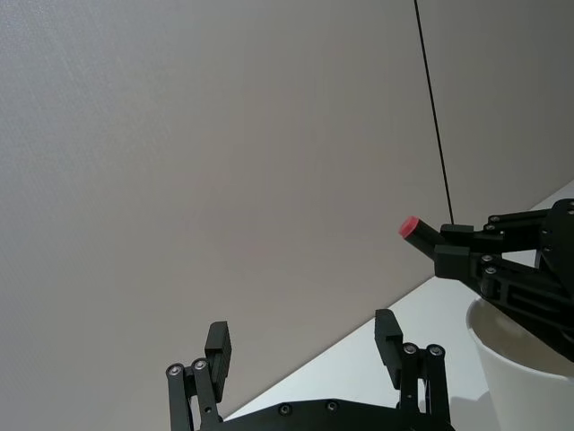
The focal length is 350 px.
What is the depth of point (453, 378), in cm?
32.2
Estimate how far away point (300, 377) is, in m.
0.373
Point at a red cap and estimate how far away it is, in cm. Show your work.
Position in the image: (409, 224)
Endpoints: (401, 234), (416, 218)
Size in the image = sqrt((416 - 401)**2 + (234 - 218)**2) = 22 px
Real size ~ 1.3 cm
Distance = focal length * real size / size in the image = 350 * 1.3 / 22 = 20.7 cm
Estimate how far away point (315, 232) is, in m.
0.378
